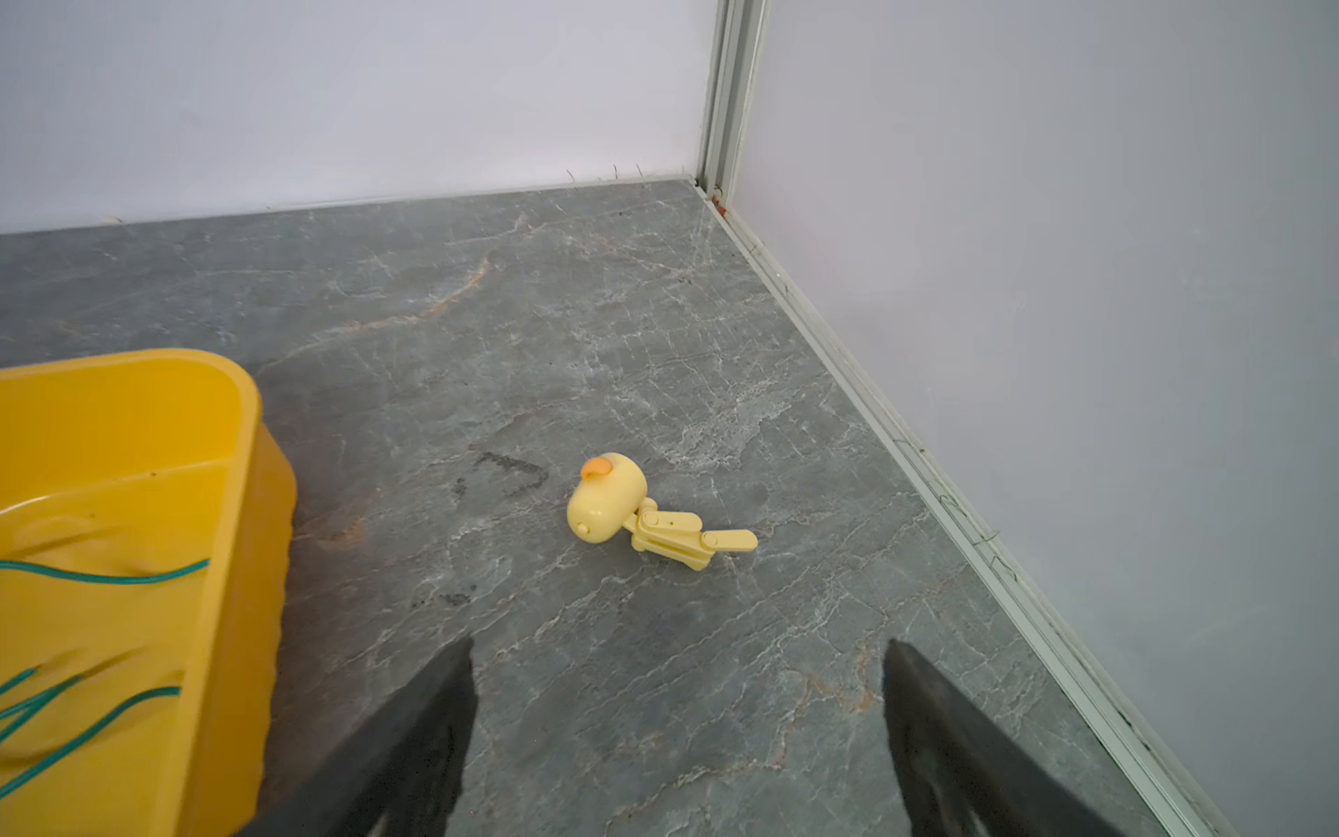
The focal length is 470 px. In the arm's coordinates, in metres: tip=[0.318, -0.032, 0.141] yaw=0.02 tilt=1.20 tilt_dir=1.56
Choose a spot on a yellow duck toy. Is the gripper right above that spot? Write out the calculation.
Yellow duck toy: pixel (637, 518)
Spot straight below the gripper: (646, 762)
Error right in the image ≈ -0.008 m
Error up in the image ≈ 0.090 m
Image right, in the arm's axes = (cos(yaw), sin(yaw)) = (cos(0.02), sin(0.02)) = (1.000, 0.020)
Image up, in the arm's axes = (-sin(yaw), cos(yaw)) = (-0.020, 1.000)
Move = error right × image right + error up × image up = -0.008 × (1.000, 0.020) + 0.090 × (-0.020, 1.000) = (-0.010, 0.090) m
Target = tip + move = (0.318, -0.032) + (-0.010, 0.090) = (0.308, 0.058) m
Distance to move = √((-0.010)² + 0.090²) = 0.091 m
Lined up (within 0.02 m)? 0.091 ≥ 0.02, so no
